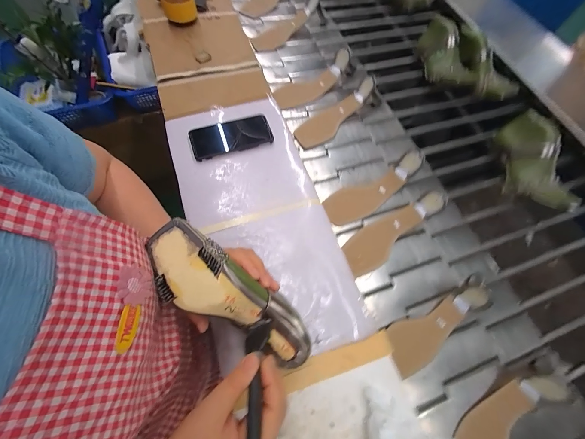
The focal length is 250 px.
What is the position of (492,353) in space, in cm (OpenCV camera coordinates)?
(36.5, 24.4, 45.9)

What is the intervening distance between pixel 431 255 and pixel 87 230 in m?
0.556

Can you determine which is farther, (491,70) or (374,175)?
(491,70)

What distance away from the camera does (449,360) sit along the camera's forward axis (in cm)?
45.2

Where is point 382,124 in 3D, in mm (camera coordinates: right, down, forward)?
(230, -243, 642)

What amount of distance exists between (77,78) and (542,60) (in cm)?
151.0

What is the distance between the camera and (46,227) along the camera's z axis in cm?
19.9

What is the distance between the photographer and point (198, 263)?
10.90 inches

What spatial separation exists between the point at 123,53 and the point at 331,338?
99.3 cm

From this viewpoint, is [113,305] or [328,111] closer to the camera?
[113,305]

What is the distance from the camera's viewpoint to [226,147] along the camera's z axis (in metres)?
0.518

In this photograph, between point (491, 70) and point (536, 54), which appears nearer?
point (491, 70)

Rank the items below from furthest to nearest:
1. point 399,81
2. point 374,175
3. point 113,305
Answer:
point 399,81 → point 374,175 → point 113,305

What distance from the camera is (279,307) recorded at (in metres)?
0.318

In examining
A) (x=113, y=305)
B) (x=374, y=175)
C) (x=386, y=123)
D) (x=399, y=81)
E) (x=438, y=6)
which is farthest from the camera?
(x=438, y=6)

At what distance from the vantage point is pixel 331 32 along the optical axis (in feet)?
2.553

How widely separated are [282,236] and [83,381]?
0.310 meters

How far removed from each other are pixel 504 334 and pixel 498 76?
672mm

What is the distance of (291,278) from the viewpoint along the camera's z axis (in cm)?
42.4

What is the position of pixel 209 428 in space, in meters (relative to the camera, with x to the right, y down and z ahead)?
(-0.070, 0.177, 0.213)

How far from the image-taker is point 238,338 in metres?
0.387

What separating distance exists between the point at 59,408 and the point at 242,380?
0.438 ft

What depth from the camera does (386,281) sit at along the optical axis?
48.5 centimetres
